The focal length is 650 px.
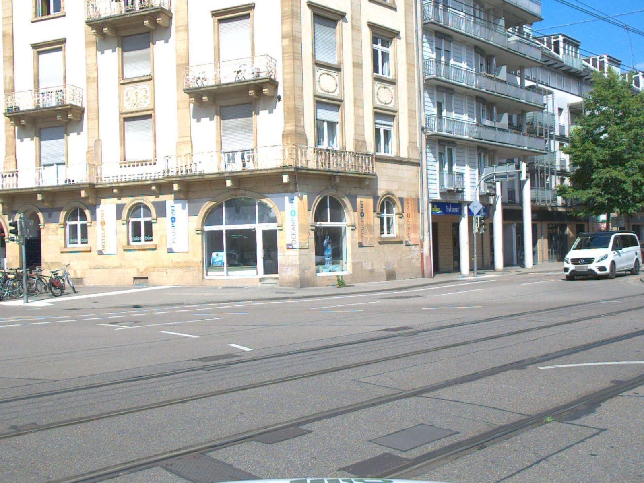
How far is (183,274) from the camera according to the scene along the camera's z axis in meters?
28.8

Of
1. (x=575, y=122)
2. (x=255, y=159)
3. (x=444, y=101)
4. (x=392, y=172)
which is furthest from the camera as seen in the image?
(x=575, y=122)

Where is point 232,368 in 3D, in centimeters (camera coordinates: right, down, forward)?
(-116, 157, 845)

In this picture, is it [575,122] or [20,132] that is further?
[575,122]

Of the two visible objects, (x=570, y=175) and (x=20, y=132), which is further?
(x=570, y=175)

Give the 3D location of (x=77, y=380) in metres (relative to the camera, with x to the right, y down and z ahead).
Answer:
(-3.02, 1.64, 7.98)

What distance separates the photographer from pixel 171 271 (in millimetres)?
29007

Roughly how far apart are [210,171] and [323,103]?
18.7 ft

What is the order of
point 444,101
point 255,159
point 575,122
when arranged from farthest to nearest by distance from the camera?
point 575,122, point 444,101, point 255,159

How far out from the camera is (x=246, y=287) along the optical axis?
26898mm

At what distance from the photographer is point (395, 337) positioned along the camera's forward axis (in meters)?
11.0

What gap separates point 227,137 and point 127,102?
543 cm

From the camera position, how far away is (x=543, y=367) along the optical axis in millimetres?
7883

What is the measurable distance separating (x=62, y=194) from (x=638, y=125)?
134 ft

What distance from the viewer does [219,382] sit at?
755 centimetres

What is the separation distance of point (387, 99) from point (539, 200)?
2147 centimetres

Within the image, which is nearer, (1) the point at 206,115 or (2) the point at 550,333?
(2) the point at 550,333

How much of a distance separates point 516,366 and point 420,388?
1799mm

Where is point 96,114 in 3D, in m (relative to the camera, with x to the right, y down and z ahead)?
(-10.65, -5.71, 30.44)

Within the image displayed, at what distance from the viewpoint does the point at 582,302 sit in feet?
53.2

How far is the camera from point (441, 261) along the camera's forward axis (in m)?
41.5

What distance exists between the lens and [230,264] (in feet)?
108

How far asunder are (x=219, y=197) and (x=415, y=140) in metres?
10.7
